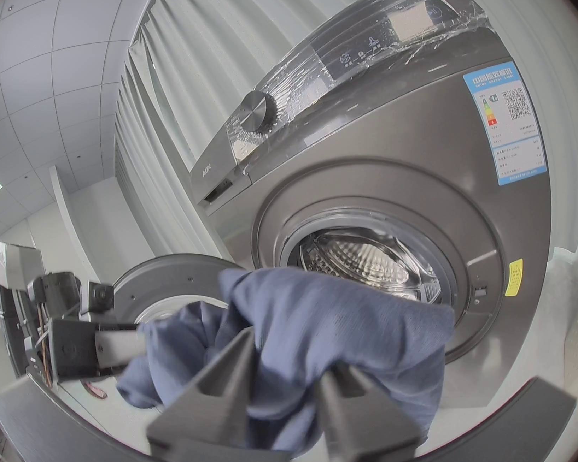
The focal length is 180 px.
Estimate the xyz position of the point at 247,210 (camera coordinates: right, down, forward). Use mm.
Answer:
(-79, -40, 345)

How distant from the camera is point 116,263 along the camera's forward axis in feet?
9.000

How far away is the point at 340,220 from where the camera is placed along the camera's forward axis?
24.8cm

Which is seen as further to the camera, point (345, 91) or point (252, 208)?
point (252, 208)

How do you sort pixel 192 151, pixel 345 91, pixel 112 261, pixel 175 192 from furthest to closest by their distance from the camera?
pixel 112 261 > pixel 175 192 > pixel 192 151 > pixel 345 91

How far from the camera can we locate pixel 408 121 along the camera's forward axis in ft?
0.482

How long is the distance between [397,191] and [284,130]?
0.515 ft

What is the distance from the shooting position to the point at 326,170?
0.230 m

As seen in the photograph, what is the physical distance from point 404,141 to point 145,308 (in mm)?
497

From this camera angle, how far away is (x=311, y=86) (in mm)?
174

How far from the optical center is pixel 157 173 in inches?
54.38

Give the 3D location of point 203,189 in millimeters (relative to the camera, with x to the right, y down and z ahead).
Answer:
(-195, -95, 387)

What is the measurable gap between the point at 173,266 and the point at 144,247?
4.018 m

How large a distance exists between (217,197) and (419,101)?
0.380m

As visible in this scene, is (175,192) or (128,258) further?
(128,258)

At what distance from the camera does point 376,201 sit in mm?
215

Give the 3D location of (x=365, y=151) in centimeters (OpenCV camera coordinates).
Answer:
(8.5, -8.8, 18.7)

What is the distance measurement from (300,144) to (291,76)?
8.8 cm

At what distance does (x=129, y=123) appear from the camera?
141.4cm

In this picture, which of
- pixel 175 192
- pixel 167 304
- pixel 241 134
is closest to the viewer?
pixel 241 134

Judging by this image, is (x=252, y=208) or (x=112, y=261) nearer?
(x=252, y=208)

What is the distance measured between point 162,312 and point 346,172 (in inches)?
16.19

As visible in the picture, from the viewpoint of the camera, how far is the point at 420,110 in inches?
5.31
